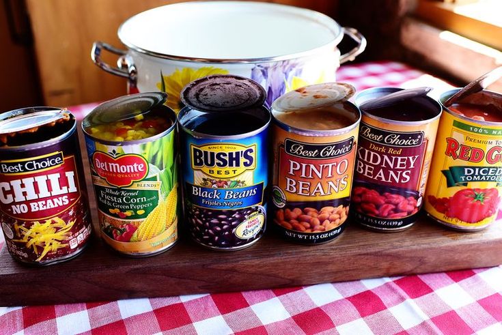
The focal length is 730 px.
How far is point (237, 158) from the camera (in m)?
0.594
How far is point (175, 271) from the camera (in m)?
0.631
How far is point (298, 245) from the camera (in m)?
0.655
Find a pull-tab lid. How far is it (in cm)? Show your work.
Location: (222, 93)
Edges: (180, 94), (266, 93)
Size in the image = √((266 - 180)² + (94 - 93)²) = 86 px
Actual size ≈ 7.0 cm
Depth = focal length · actual size / size in the image = 730 · 7.0 / 86 = 59.4 cm
